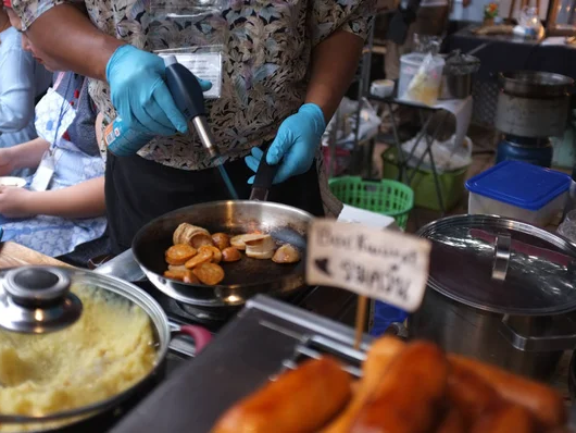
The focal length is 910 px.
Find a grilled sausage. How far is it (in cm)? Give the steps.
Pixel: (520, 392)
Edges: (449, 355), (566, 418)
Size in the image = sqrt((566 - 449)^2 + (418 - 355)^2) = 133 px
Actual size: about 13.0 cm
Depth = focal length * actual size / size in the image = 910 * 13.0 / 133 = 88.9 cm
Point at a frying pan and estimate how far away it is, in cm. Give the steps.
Pixel: (229, 223)
Edges: (138, 262), (305, 232)
Size in the image = sqrt((305 - 138)^2 + (262 - 232)^2) = 170 px
Actual size: about 27.5 cm
Depth = focal length * actual size / size in the image = 910 * 27.5 / 170 = 147.2 cm
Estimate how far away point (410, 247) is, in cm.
88.3
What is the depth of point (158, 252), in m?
1.48
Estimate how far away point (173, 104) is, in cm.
163.7
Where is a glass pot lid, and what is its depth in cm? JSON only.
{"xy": [55, 341], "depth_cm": 107.6}
